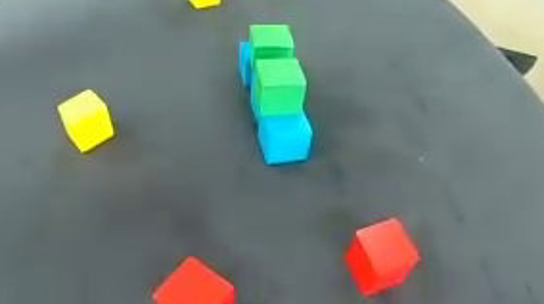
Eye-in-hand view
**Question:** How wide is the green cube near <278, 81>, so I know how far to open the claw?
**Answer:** ~3.5 cm

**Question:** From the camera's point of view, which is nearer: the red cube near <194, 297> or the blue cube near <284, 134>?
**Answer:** the red cube

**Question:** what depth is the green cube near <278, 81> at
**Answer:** ~25.7 cm

